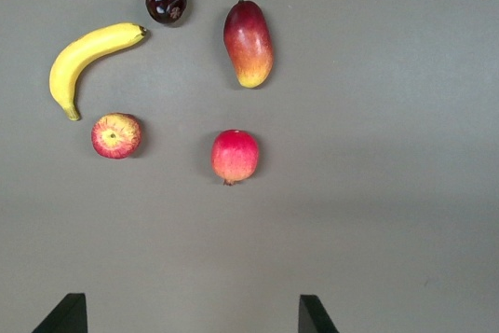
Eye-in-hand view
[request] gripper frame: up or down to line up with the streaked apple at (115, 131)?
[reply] Up.
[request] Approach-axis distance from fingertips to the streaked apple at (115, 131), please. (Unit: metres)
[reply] 0.392 metres.
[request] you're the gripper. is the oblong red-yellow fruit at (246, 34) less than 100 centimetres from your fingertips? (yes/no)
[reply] Yes.
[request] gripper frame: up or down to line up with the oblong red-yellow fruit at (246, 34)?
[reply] Up.
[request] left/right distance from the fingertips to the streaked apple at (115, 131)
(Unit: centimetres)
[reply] 14.1 centimetres left.
